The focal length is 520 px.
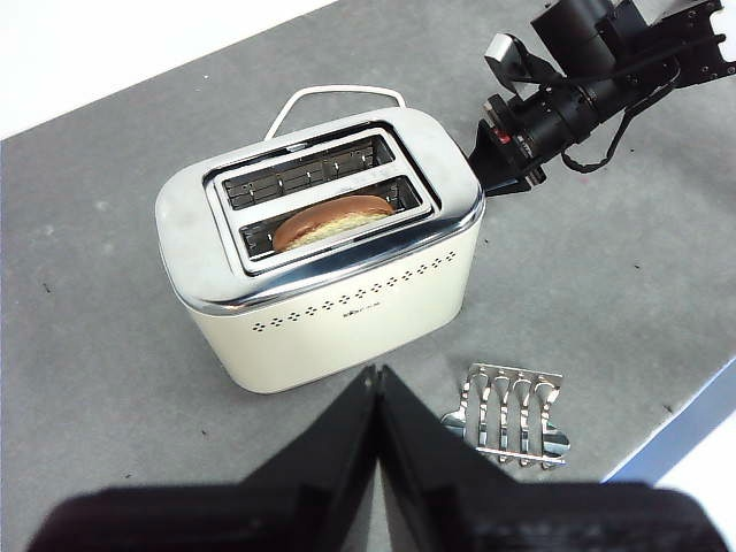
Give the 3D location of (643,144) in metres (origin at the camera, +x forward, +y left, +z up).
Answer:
(0.676, -0.343, 0.171)

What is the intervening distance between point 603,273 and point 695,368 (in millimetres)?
128

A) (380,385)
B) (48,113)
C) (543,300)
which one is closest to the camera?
(380,385)

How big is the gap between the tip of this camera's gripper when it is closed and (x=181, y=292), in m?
0.272

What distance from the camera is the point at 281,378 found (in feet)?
1.519

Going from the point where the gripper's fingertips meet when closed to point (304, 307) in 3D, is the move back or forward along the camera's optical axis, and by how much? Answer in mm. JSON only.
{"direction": "forward", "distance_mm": 251}

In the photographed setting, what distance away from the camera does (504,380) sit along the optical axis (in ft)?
1.674

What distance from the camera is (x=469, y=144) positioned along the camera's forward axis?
68.4 cm

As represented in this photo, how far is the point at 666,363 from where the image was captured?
0.516m

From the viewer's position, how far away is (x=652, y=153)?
0.666 m

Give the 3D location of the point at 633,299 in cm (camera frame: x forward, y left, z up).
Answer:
(55.5, -27.1, -2.4)

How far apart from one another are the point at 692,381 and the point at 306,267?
0.397 metres

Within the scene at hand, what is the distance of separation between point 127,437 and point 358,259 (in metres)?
0.300

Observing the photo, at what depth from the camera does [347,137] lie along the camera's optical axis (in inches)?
17.19

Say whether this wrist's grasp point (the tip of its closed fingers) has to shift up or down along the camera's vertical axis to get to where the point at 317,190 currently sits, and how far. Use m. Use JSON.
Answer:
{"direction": "up", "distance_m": 0.097}

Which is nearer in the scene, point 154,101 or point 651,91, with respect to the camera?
point 651,91

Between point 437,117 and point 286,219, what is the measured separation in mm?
386

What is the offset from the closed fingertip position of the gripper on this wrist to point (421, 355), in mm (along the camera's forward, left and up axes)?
(401, -44, -50)

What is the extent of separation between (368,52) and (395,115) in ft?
1.306

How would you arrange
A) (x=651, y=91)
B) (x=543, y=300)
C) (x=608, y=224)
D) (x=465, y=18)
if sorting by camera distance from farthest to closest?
(x=465, y=18) → (x=608, y=224) → (x=543, y=300) → (x=651, y=91)

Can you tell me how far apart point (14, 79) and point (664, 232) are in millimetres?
819

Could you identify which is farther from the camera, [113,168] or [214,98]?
[214,98]

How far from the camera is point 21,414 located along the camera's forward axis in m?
0.504

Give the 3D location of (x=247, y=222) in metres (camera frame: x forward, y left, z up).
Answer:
(0.386, 0.095, 0.040)

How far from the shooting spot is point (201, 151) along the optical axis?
68.7 cm

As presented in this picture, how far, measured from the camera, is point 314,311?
1.257 ft

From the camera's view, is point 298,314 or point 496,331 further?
point 496,331
